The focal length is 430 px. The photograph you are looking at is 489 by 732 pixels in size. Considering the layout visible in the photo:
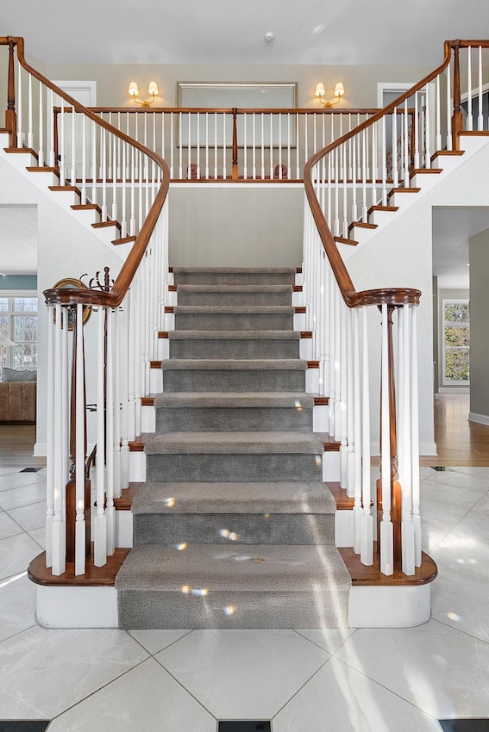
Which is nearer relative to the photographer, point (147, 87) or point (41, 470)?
point (41, 470)

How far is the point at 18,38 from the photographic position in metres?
3.85

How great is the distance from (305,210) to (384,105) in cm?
451

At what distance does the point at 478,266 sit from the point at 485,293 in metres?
0.47

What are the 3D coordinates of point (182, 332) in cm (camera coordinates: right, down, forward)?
(-40, -22, 279)

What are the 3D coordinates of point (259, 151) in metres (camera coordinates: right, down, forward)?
(0.21, -3.07, 6.12)

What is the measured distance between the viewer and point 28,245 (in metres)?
6.99

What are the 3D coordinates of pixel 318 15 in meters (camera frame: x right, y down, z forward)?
(0.93, -4.37, 5.31)

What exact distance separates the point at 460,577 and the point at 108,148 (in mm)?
6082

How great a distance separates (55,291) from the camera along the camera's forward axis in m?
1.47

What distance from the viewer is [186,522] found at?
5.67 ft

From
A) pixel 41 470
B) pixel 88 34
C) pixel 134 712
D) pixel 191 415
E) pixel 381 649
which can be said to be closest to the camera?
pixel 134 712

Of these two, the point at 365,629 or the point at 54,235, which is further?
the point at 54,235

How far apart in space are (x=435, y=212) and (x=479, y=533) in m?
3.99

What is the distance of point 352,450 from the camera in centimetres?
180

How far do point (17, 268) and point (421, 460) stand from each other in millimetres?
8610

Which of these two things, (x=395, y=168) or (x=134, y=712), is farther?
(x=395, y=168)

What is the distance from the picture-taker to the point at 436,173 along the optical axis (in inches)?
158

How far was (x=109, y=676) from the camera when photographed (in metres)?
1.25

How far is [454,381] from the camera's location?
37.4ft

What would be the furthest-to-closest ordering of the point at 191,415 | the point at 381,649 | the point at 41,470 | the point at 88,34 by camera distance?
the point at 88,34
the point at 41,470
the point at 191,415
the point at 381,649

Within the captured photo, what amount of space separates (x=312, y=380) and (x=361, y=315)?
2.82 feet

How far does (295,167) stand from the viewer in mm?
6040
